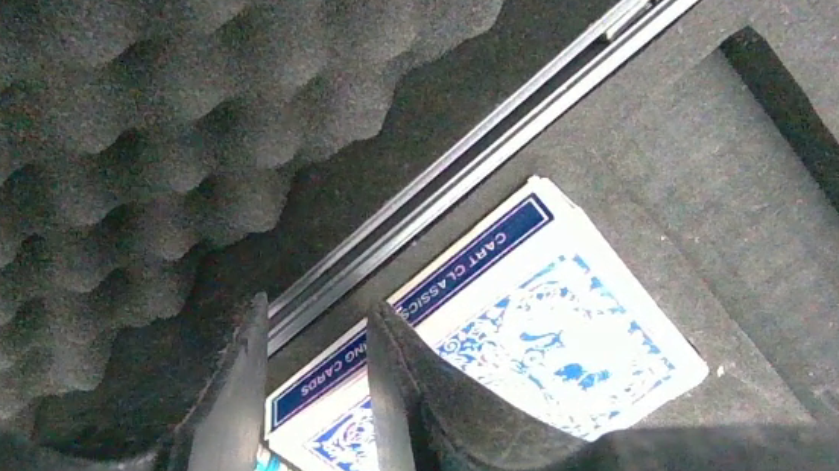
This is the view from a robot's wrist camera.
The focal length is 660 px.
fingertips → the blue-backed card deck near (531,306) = 0.049 m
